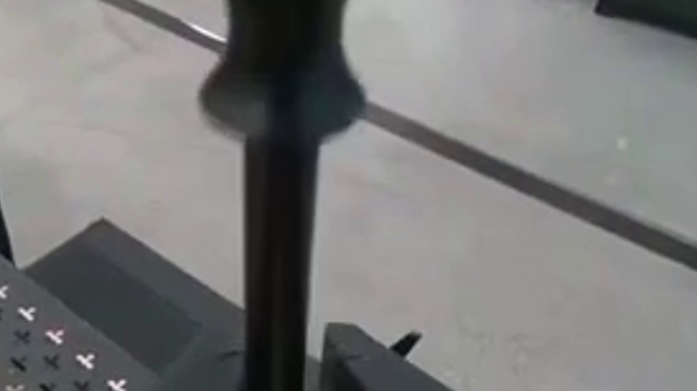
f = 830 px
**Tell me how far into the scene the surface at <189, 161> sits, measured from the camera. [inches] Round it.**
About 76in

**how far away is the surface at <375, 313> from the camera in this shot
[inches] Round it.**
About 63in

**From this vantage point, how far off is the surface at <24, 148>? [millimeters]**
About 1916mm

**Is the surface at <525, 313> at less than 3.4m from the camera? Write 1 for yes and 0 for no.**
1

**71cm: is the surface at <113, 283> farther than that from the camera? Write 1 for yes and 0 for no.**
1

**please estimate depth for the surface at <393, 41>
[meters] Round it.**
About 2.42m

